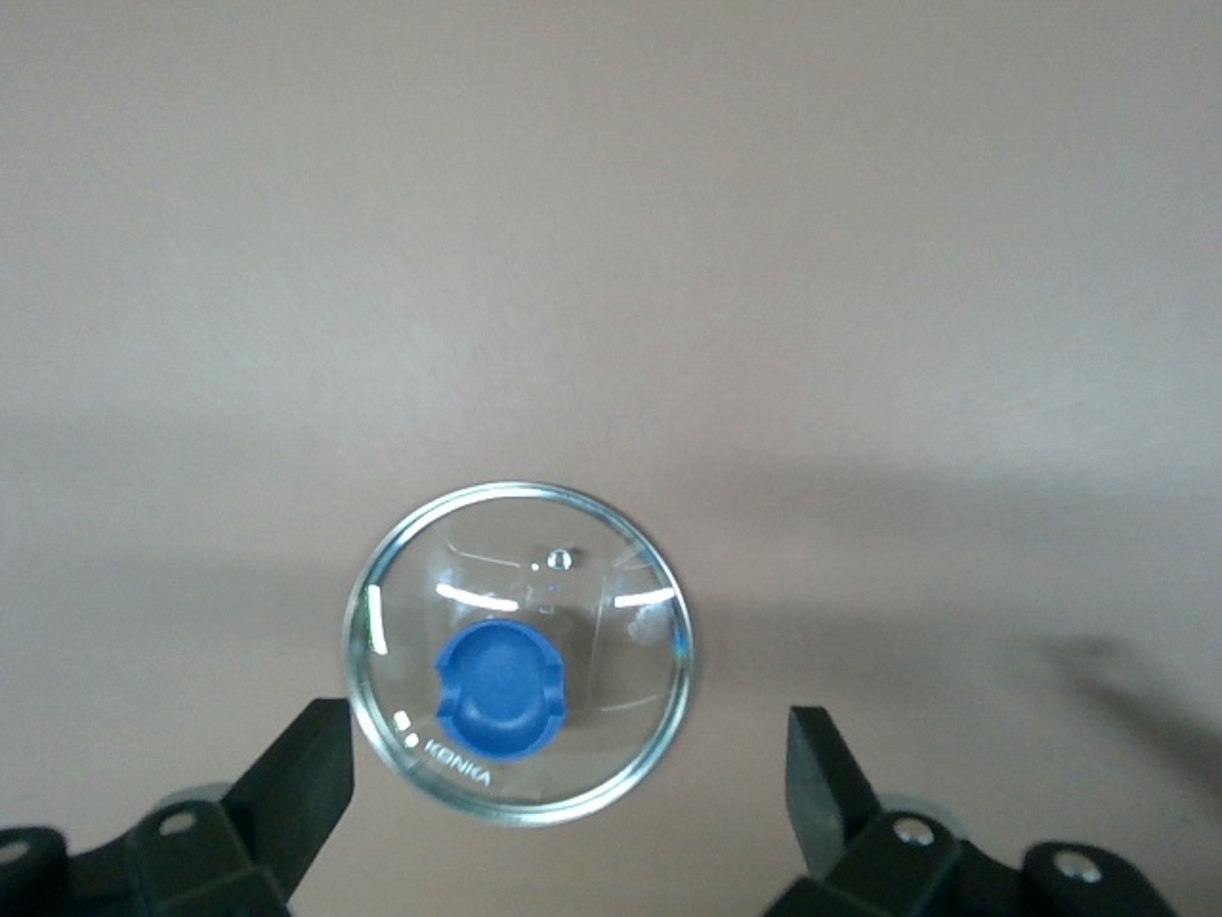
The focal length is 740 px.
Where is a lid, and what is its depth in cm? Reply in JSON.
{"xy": [520, 629], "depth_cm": 31.2}
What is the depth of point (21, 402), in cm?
36.5
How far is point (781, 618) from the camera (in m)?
0.363
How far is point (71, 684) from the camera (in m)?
0.373
